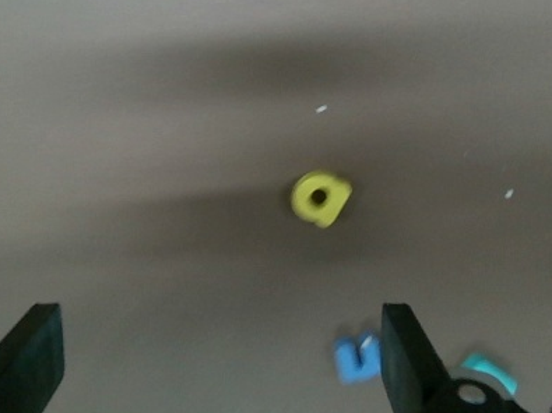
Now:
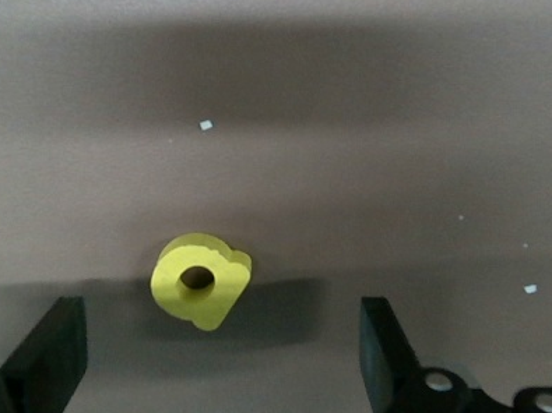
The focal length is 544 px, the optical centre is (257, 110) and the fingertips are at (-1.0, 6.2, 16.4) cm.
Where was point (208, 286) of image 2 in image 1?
[325, 201]
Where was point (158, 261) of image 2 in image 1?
[300, 182]
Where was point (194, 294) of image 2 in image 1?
[316, 205]
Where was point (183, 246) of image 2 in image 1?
[312, 177]
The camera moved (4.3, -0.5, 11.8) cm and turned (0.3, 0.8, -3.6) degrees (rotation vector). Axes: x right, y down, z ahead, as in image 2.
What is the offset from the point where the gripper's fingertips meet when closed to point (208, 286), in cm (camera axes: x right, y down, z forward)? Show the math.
Match in image 1: (325, 201)
Lens distortion: small
Without the rotation = (325, 201) rotated by (-0.3, -0.8, 3.6) degrees = (311, 208)
Parallax in x = 311 - 208 = 103 px
Pixels from centre = 311 - 257 = 54 px
Depth = (focal length × move right - pixels from centre × move ahead) / parallax = (544 × 4.3 - 54 × 11.8) / 103 = (2339.2 - 637.2) / 103 = 1702 / 103 = 16.5 cm
Right of the camera = (x - centre x) × depth / focal length = (208 - 257) × 16.5 / 544 = -1.5 cm
Down from the camera = (y - centre y) × depth / focal length = (286 - 110) × 16.5 / 544 = 5.3 cm
From the fingertips = (right, down, depth) - fingertips = (-1.5, 5.3, 16.5) - (-1.0, 6.2, 16.4) = (-0.5, -0.9, 0.1) cm
Would the fingertips close on that exact spot? yes
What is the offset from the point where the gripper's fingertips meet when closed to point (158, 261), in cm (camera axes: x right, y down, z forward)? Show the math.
Match in image 1: (300, 182)
Lens distortion: small
Without the rotation = (300, 182) rotated by (-0.3, -0.8, 3.6) degrees = (288, 187)
Parallax in x = 288 - 158 = 130 px
Pixels from centre = 288 - 257 = 31 px
Depth = (focal length × move right - pixels from centre × move ahead) / parallax = (544 × 4.3 - 31 × 11.8) / 130 = (2339.2 - 365.8) / 130 = 1973.4 / 130 = 15.2 cm
Right of the camera = (x - centre x) × depth / focal length = (158 - 257) × 15.2 / 544 = -2.8 cm
Down from the camera = (y - centre y) × depth / focal length = (261 - 110) × 15.2 / 544 = 4.2 cm
From the fingertips = (right, down, depth) - fingertips = (-2.8, 4.2, 15.2) - (-1.0, 6.2, 16.4) = (-1.8, -2.0, -1.2) cm
Would the fingertips close on that exact spot? no
